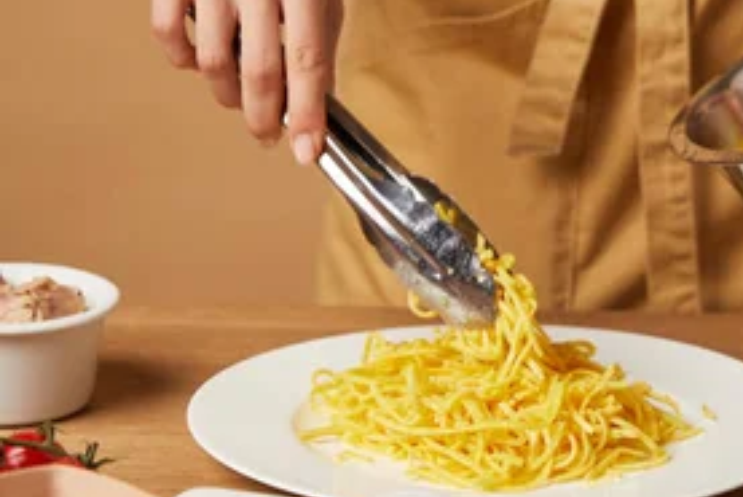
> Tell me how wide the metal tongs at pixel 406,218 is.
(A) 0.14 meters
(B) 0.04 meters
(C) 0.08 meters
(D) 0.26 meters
B
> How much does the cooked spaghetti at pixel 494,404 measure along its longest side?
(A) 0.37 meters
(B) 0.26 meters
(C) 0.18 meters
C
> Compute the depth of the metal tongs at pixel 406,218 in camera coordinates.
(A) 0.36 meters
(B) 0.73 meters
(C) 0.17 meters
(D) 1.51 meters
D
